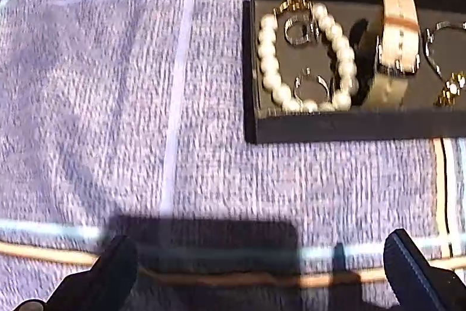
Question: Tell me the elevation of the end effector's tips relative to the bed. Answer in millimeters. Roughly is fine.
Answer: 41 mm.

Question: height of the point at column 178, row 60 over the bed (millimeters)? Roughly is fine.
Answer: 0 mm.

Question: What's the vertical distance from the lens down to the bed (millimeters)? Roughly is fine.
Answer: 176 mm.

